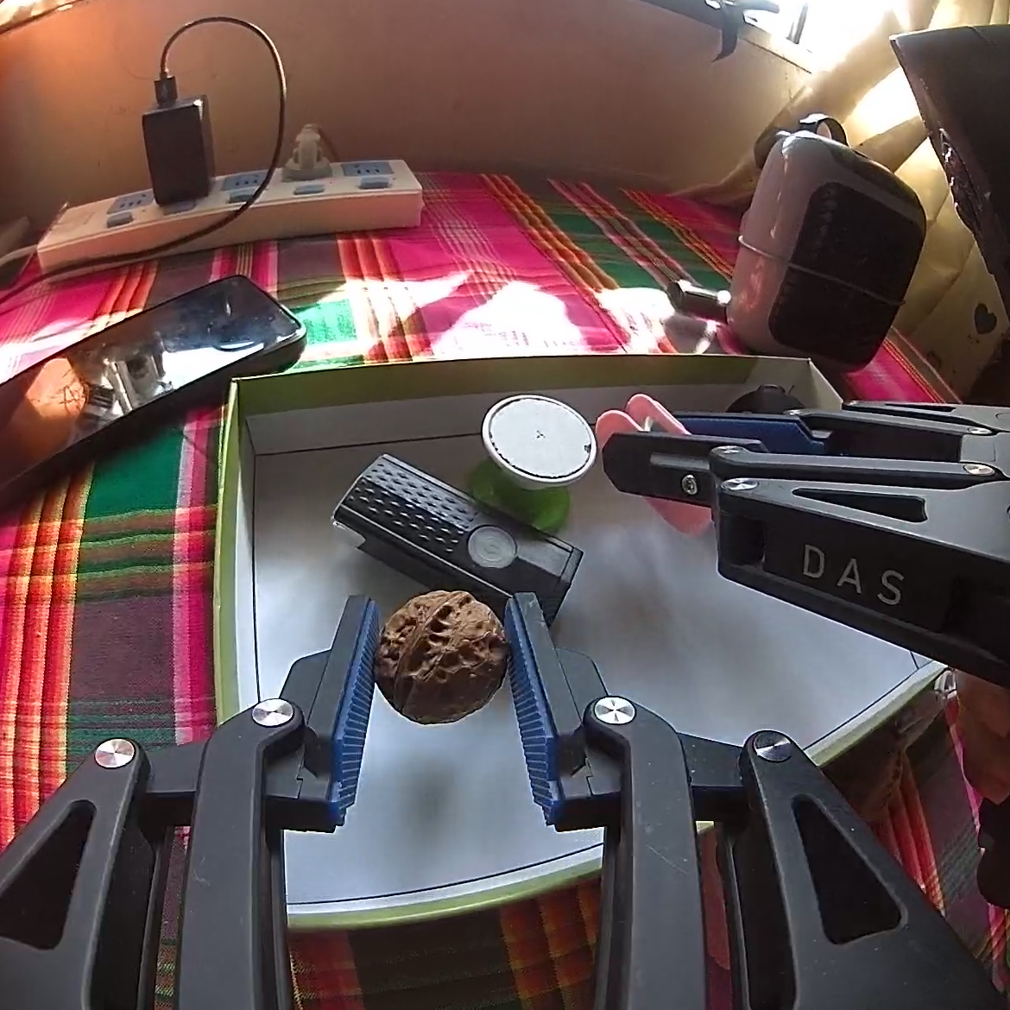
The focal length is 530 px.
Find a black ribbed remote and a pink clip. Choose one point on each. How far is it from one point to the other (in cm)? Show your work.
Black ribbed remote: pixel (453, 527), depth ~ 14.0 cm
Pink clip: pixel (652, 411), depth ~ 15.9 cm
Difference across the image ~ 7.2 cm
Depth difference = 15.9 - 14.0 = 1.9 cm
Total distance = sqrt(difference across the image**2 + depth difference**2) = sqrt(7.2**2 + 1.9**2) = 7.4 cm
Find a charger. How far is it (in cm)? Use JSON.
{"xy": [233, 212], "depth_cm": 27.1}
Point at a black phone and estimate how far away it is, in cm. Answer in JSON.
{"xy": [129, 381], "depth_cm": 18.6}
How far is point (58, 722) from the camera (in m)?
0.112
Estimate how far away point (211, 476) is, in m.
0.173
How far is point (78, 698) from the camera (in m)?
0.118
